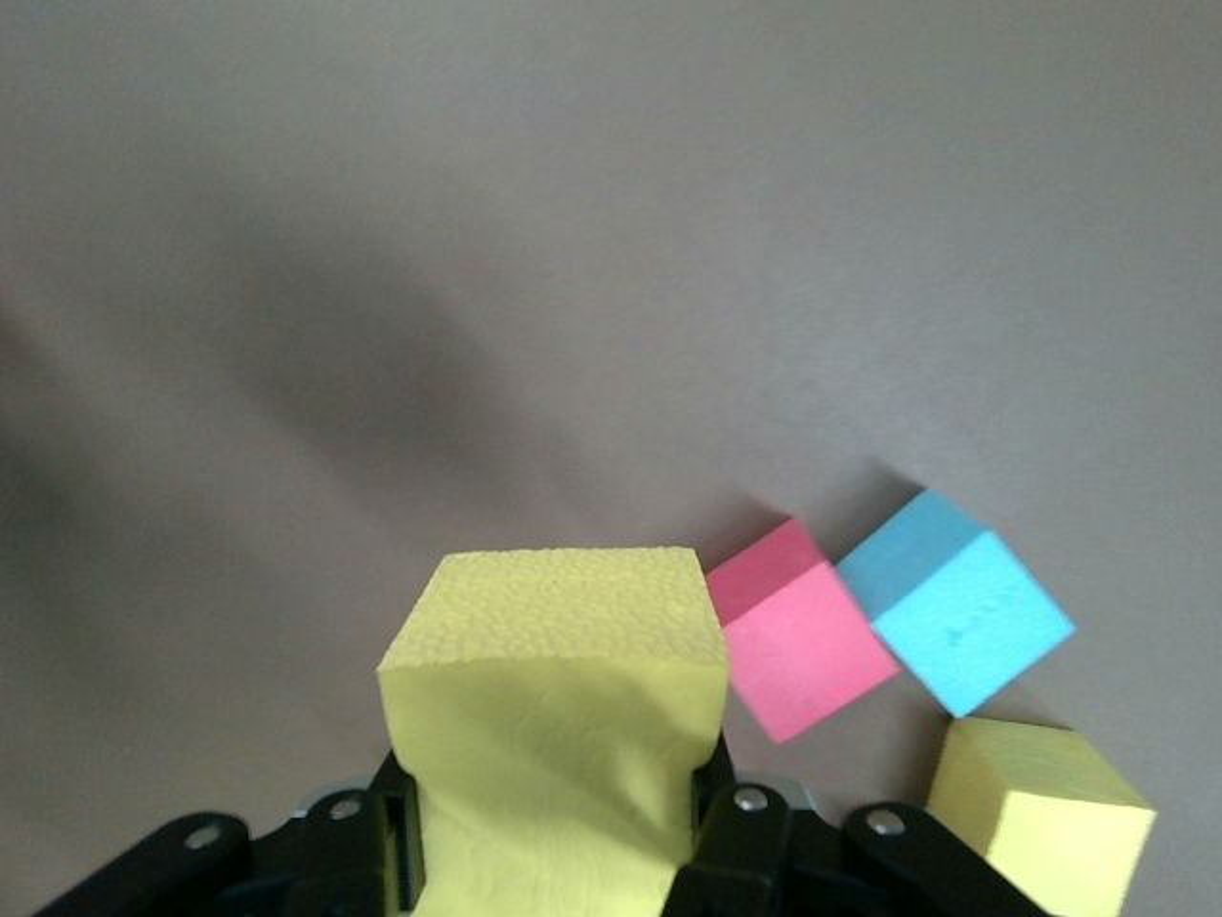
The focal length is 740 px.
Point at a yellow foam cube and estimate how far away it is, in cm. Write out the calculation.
Location: (554, 679)
Endpoints: (390, 732), (716, 732)
Apparent size = 716 - 390 = 326 px
True size: about 5.5 cm
Distance = focal length * true size / apparent size = 740 * 5.5 / 326 = 12.5 cm
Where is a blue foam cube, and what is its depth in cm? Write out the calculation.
Location: (957, 606)
Endpoints: (887, 524), (1016, 677)
Apparent size = sqrt((1016 - 887)^2 + (677 - 524)^2) = 200 px
True size: about 8.0 cm
Distance = focal length * true size / apparent size = 740 * 8.0 / 200 = 29.6 cm
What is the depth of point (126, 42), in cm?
30.6
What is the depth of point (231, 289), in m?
0.328
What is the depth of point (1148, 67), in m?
0.297
